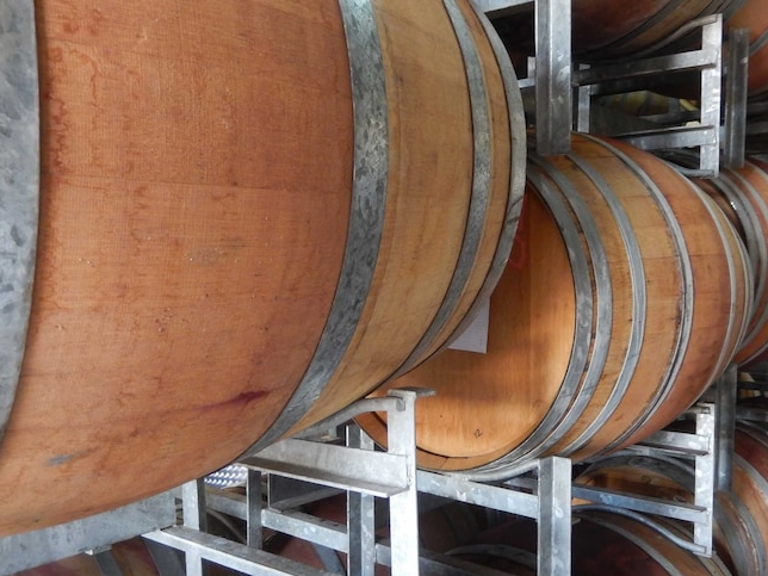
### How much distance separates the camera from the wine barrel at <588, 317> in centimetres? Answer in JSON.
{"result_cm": 169}

